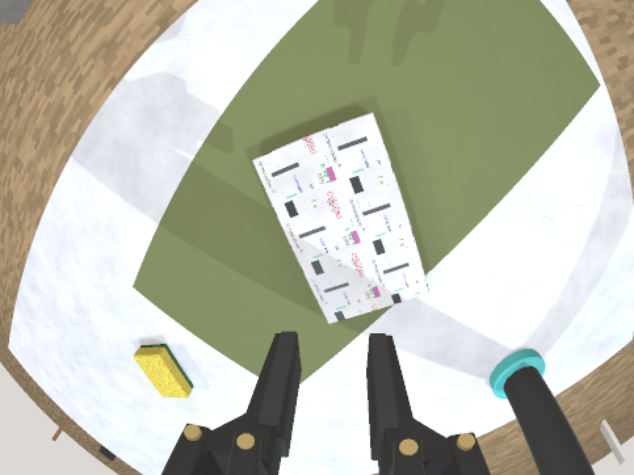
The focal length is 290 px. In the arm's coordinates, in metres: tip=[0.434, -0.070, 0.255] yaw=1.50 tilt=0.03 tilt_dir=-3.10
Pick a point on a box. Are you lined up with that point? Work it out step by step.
Box: pixel (345, 218)
Going straight down, the gripper lands at: (342, 221)
Error right in the image ≈ 0.004 m
Error up in the image ≈ 0.002 m
Image right, in the arm's axes = (cos(yaw), sin(yaw)) = (cos(1.50), sin(1.50)) = (0.071, 0.997)
Image up, in the arm's axes = (-sin(yaw), cos(yaw)) = (-0.997, 0.071)
Move = error right * image right + error up * image up = 0.004 * (0.071, 0.997) + 0.002 * (-0.997, 0.071) = (-0.002, 0.004) m
Target = tip + move = (0.434, -0.070) + (-0.002, 0.004) = (0.432, -0.066) m
Distance to move = sqrt((-0.002)^2 + 0.004^2) = 0.004 m
Lined up (within 0.02 m)? 0.004 < 0.02, so yes
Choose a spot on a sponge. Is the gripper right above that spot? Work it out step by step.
Sponge: pixel (163, 370)
Going straight down, the gripper lands at: (342, 221)
Error right in the image ≈ -0.253 m
Error up in the image ≈ -0.214 m
Image right, in the arm's axes = (cos(yaw), sin(yaw)) = (cos(1.50), sin(1.50)) = (0.071, 0.997)
Image up, in the arm's axes = (-sin(yaw), cos(yaw)) = (-0.997, 0.071)
Move = error right * image right + error up * image up = -0.253 * (0.071, 0.997) + (-0.214) * (-0.997, 0.071) = (0.195, -0.267) m
Target = tip + move = (0.434, -0.070) + (0.195, -0.267) = (0.629, -0.337) m
Distance to move = sqrt(0.195^2 + (-0.267)^2) = 0.331 m
Lined up (within 0.02 m)? 0.331 >= 0.02, so no
